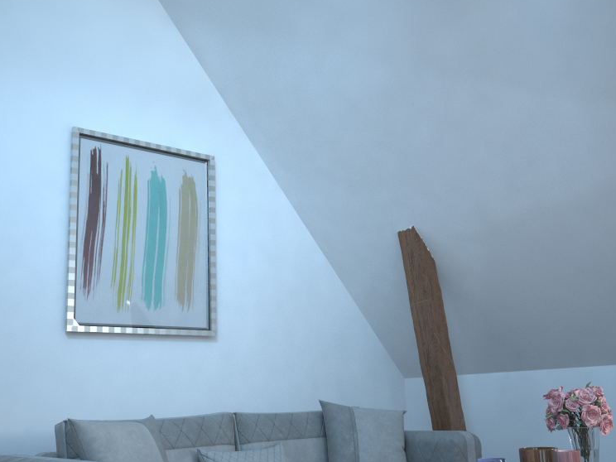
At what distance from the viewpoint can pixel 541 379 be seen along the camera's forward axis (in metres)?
4.74

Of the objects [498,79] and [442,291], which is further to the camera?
[442,291]

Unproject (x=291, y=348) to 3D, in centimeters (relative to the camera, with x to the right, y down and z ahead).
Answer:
(-12, 80, 500)

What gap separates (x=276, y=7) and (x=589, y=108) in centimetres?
187

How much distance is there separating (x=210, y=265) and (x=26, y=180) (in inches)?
48.6

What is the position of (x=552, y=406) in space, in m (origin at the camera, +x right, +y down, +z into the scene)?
(0.88, 0.63, 2.65)

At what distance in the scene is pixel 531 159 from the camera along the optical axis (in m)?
3.92

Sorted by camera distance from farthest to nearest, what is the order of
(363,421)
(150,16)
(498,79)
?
1. (150,16)
2. (363,421)
3. (498,79)

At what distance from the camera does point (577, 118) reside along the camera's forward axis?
3.65 meters

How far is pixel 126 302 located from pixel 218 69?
170 centimetres

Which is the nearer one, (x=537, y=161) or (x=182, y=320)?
(x=537, y=161)

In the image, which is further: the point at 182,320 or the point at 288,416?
the point at 182,320

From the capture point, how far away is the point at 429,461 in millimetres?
4063

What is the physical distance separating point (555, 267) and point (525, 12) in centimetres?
149

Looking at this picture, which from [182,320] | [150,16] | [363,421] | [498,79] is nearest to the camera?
[498,79]

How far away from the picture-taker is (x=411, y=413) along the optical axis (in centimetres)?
555

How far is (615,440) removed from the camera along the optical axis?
432 centimetres

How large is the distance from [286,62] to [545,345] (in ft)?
7.86

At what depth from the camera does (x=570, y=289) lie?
4.26 m

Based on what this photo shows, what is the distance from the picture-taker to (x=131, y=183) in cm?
443

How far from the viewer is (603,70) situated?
3437 mm

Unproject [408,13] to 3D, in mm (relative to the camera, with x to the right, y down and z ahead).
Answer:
(525, -1136, 3857)

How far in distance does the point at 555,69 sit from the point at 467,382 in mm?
2462
